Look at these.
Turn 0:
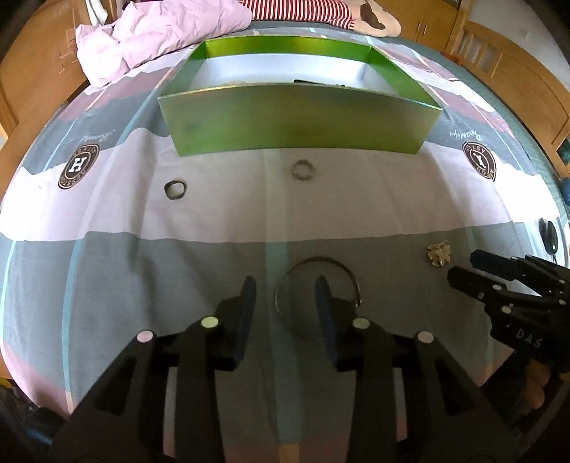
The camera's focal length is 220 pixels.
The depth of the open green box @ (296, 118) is 176 mm.
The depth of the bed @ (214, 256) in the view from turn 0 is 152 mm.
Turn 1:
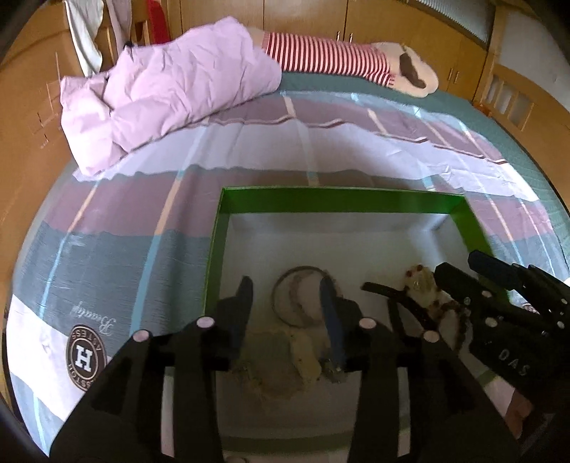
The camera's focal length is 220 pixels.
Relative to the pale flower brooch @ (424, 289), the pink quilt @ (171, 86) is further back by 125 mm.
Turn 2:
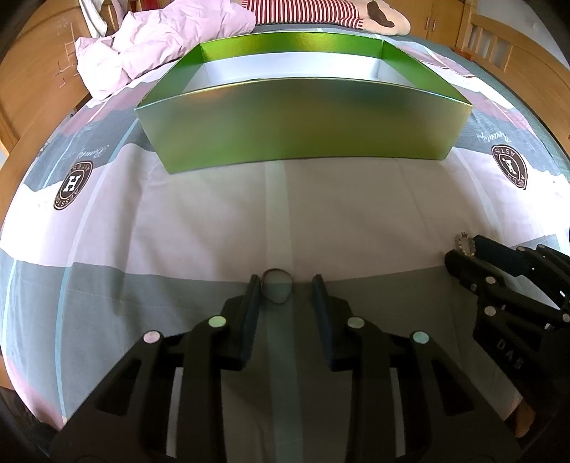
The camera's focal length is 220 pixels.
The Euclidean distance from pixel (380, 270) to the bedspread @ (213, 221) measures 115 mm.
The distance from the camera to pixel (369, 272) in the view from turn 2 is 125 mm.
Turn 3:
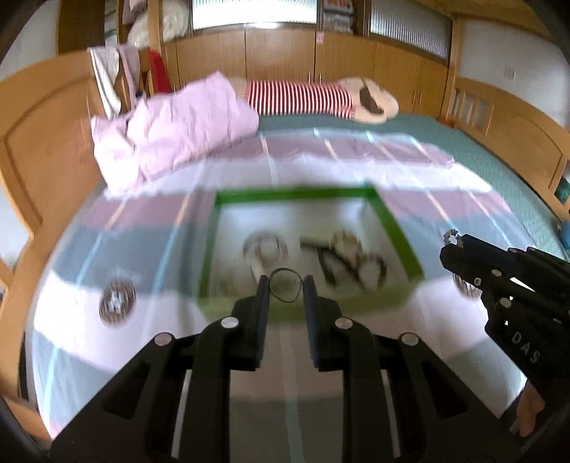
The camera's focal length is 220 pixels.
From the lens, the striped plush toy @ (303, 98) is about 916 mm away.
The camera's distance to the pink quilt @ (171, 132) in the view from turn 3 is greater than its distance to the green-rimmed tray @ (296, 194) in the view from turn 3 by 154 mm.
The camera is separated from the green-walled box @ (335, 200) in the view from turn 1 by 200 mm.
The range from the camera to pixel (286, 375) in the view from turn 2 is 97 mm.
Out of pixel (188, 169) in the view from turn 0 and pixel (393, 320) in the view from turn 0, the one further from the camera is pixel (188, 169) in the view from turn 0.
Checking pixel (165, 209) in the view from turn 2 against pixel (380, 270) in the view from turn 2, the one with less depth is pixel (380, 270) in the view from turn 2.
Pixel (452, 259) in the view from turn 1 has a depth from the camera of 217 mm.
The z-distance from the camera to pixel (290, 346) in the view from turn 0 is 126 mm.
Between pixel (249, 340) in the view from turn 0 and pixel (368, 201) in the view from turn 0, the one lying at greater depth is pixel (368, 201) in the view from turn 0.
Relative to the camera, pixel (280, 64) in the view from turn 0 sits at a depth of 281 mm.
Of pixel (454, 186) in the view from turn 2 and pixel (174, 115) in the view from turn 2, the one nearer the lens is pixel (174, 115) in the view from turn 2.
